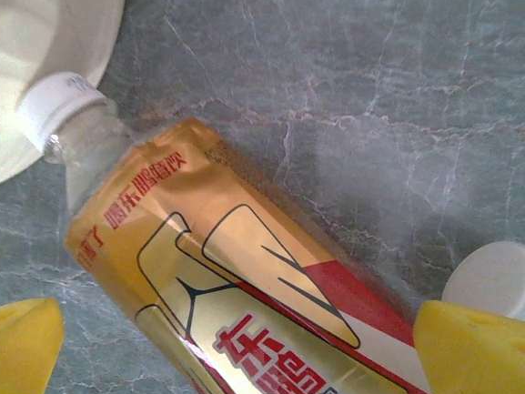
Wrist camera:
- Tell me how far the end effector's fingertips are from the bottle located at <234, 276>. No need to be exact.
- 1cm
